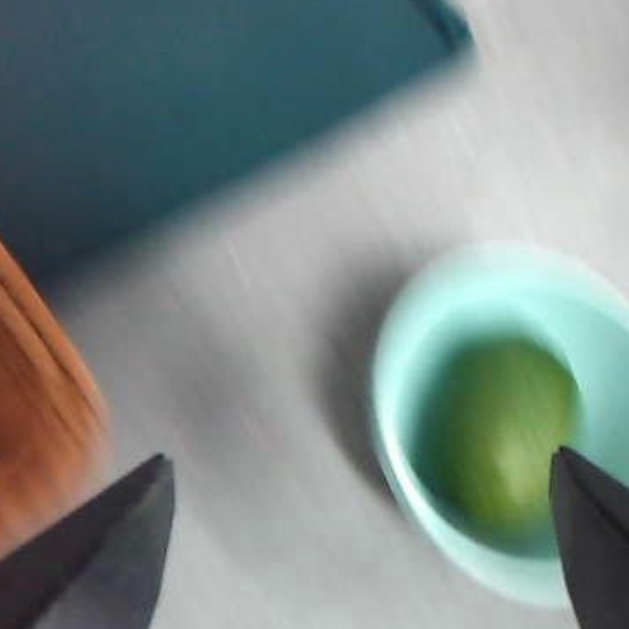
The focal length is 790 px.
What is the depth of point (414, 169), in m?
0.377
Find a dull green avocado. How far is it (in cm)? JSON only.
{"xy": [501, 409], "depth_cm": 28.5}
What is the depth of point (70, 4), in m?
0.356
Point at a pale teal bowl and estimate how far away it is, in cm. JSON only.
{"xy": [489, 289], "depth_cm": 31.8}
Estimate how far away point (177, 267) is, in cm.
32.4
